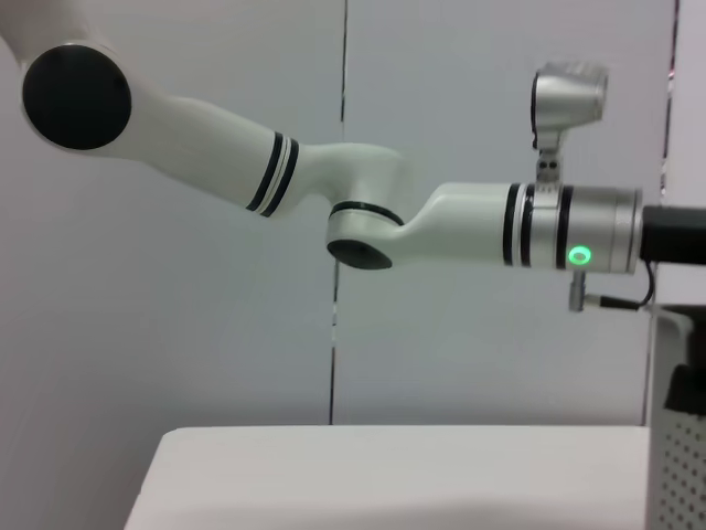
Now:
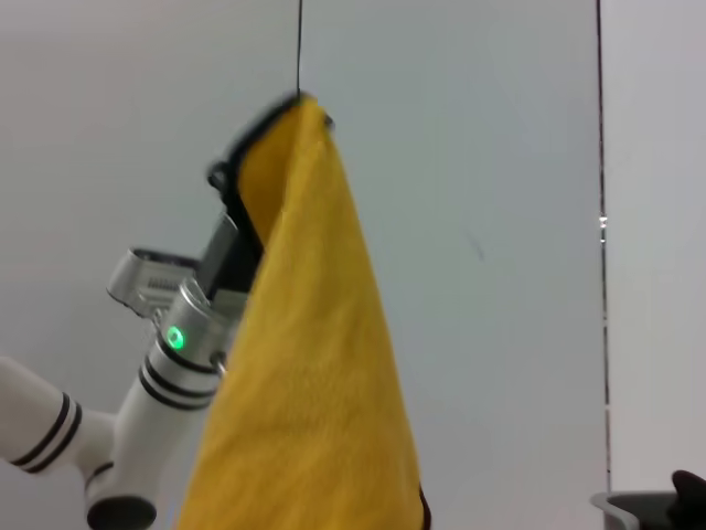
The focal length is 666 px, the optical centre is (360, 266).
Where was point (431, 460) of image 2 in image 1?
[477, 293]
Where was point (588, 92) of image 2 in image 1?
out of view
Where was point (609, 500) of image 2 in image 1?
[662, 308]
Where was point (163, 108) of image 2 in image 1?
out of view
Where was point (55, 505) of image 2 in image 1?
[125, 324]
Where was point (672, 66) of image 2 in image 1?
out of view
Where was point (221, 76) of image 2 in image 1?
out of view
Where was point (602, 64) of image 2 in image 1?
out of view
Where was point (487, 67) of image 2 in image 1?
out of view
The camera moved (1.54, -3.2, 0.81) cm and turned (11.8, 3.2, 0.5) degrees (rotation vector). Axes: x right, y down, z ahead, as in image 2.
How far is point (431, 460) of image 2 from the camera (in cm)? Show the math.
Same point in image 1: (477, 293)
Lens distortion: small
With the camera's turn undone = (477, 293) rotated by (-11.8, -3.2, -0.5) degrees = (443, 432)
Parallax in y = 432 − 460 = -28 px
Pixels from centre = 432 − 266 = 166 px
Depth = (focal length × move down − pixels from centre × move ahead) ÷ parallax = (666 × (-3.2) − 166 × 0.81) ÷ (-28) = (-2131.2 − 134.46) ÷ (-28) = -2265.66 ÷ (-28) = 80.9 cm
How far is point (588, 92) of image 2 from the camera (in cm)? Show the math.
Same point in image 1: out of view, so can't triangulate
Estimated depth ≈ 89.5 cm
